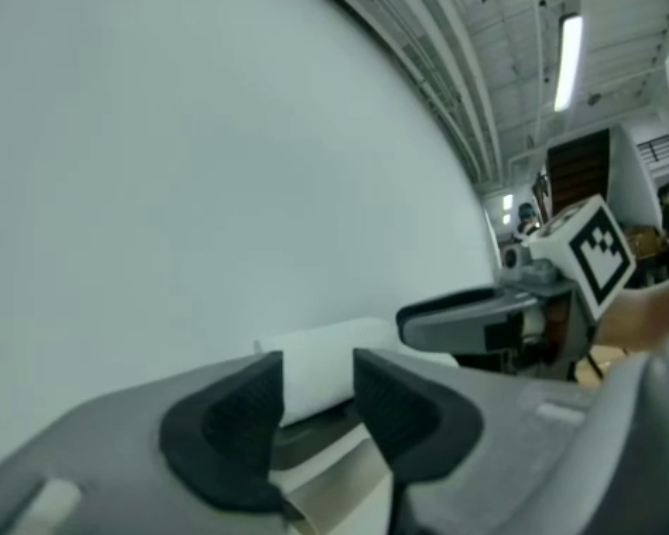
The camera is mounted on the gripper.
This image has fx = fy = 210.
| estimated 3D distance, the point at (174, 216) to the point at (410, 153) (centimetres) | 67.1 |
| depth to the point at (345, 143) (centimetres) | 31.4 |
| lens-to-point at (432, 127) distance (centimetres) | 120.7 |
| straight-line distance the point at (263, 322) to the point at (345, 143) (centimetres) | 30.0 |
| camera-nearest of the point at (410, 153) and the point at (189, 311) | point at (189, 311) |
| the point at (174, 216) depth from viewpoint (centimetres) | 12.0 |
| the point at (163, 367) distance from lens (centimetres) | 10.2 |
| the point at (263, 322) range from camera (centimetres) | 16.3 |
